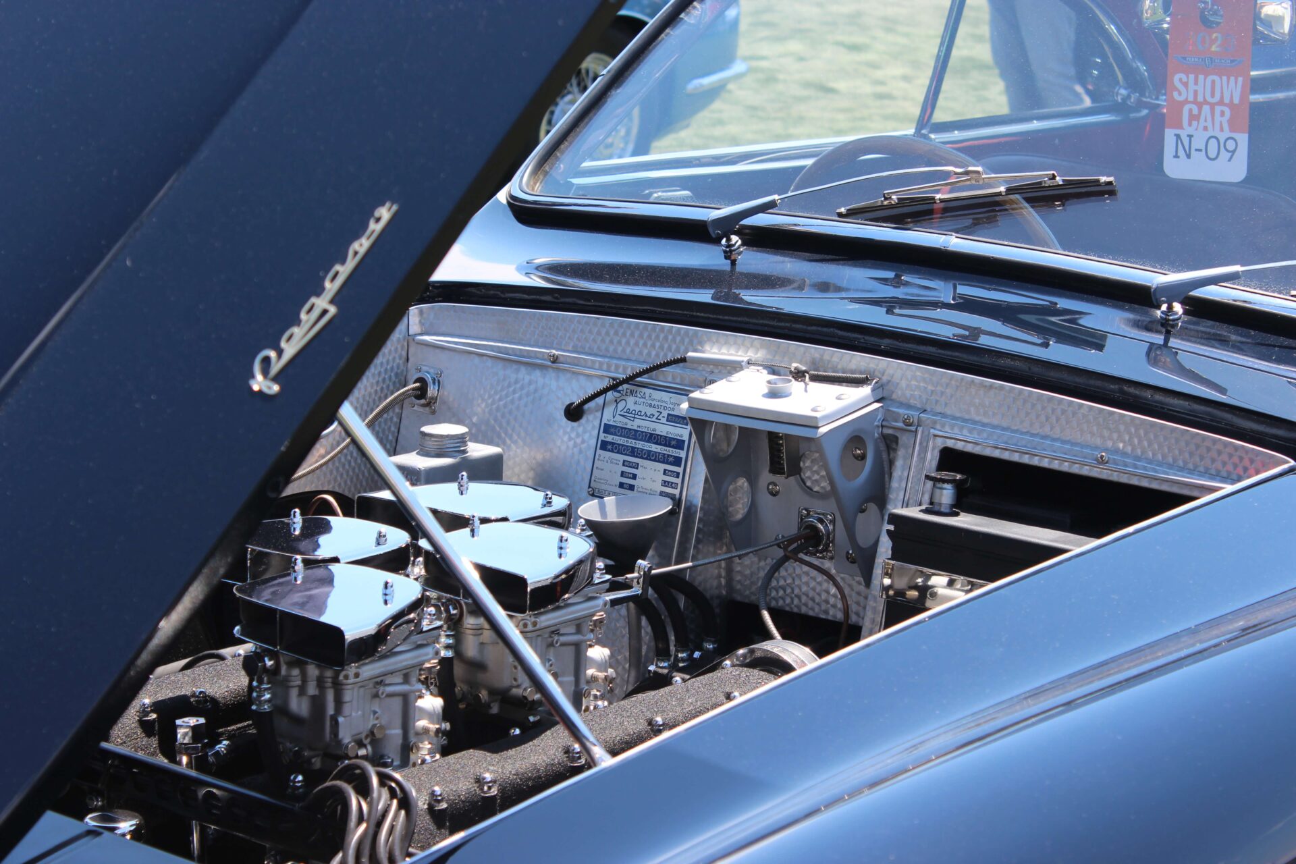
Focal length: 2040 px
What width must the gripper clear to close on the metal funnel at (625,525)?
roughly 0.08 meters
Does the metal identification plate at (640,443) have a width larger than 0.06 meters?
Yes.
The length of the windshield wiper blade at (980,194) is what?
Roughly 0.26 meters at its longest.
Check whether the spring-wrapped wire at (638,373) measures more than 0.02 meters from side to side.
No.
